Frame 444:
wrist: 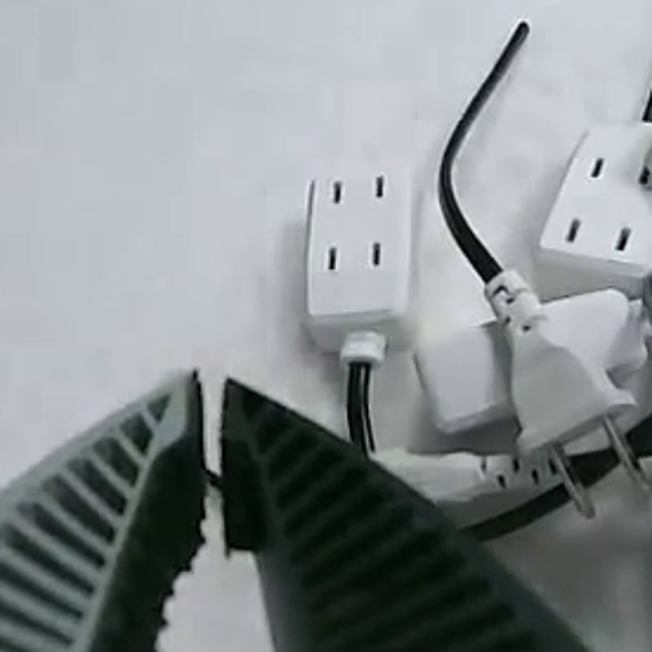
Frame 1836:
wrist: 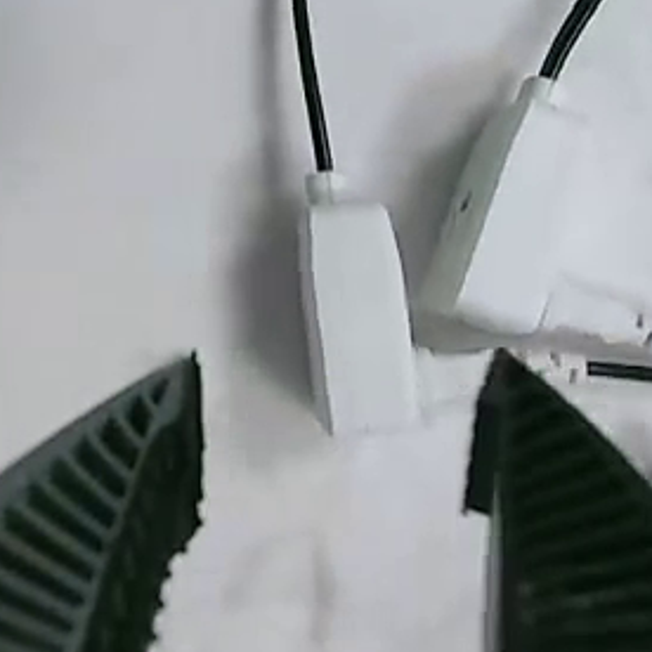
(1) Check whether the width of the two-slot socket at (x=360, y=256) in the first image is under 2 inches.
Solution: Yes.
